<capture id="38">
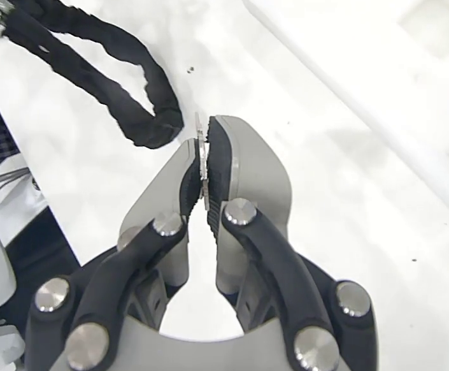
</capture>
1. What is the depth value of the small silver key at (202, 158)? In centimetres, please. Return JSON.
{"answer_cm": 11.4}
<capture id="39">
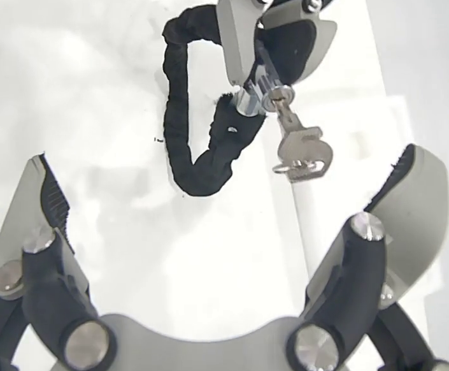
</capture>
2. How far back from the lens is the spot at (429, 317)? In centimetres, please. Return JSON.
{"answer_cm": 138.5}
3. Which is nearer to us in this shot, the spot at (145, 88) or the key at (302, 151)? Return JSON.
{"answer": "key at (302, 151)"}
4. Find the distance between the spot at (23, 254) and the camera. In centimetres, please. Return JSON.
{"answer_cm": 7.7}
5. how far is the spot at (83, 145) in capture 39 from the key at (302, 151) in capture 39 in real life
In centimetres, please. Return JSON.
{"answer_cm": 30.2}
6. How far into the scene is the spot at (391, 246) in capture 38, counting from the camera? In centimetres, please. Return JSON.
{"answer_cm": 30.6}
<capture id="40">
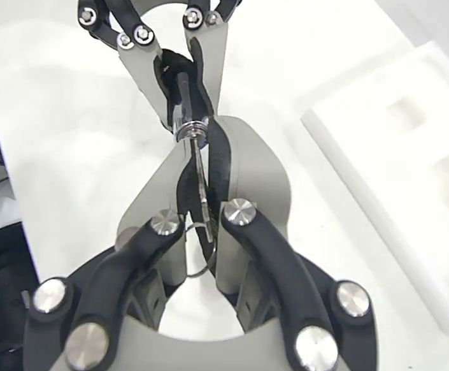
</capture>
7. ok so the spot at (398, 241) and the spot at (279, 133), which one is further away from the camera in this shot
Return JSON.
{"answer": "spot at (279, 133)"}
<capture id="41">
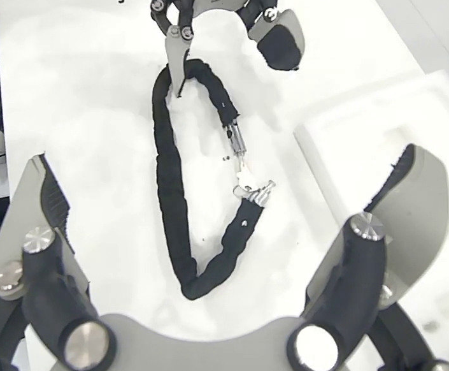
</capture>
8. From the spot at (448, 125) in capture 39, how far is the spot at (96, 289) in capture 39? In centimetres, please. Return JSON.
{"answer_cm": 170.3}
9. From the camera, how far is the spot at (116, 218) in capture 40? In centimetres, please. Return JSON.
{"answer_cm": 38.9}
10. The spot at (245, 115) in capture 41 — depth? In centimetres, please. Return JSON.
{"answer_cm": 41.5}
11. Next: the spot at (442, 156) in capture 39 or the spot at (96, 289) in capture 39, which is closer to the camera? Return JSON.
{"answer": "spot at (96, 289) in capture 39"}
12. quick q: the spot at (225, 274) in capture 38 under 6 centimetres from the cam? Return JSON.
{"answer": false}
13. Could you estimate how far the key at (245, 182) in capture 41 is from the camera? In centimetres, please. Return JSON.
{"answer_cm": 39.7}
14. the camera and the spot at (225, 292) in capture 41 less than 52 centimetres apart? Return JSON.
{"answer": true}
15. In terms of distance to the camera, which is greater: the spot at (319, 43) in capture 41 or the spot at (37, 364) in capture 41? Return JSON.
{"answer": "spot at (319, 43) in capture 41"}
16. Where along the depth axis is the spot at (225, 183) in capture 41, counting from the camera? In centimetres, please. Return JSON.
{"answer_cm": 39.7}
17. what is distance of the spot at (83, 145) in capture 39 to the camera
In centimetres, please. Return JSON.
{"answer_cm": 35.6}
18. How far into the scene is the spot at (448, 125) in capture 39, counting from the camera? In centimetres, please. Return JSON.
{"answer_cm": 145.2}
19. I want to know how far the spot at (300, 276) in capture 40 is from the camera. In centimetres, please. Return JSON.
{"answer_cm": 7.4}
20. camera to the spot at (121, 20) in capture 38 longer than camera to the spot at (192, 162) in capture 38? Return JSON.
{"answer": true}
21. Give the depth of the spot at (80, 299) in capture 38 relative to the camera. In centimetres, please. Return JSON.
{"answer_cm": 7.4}
